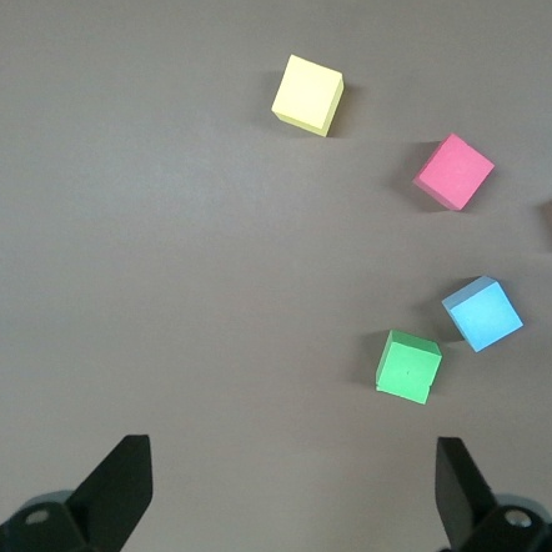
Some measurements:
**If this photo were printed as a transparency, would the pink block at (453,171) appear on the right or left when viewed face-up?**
Right

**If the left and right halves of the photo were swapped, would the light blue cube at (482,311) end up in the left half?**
Yes

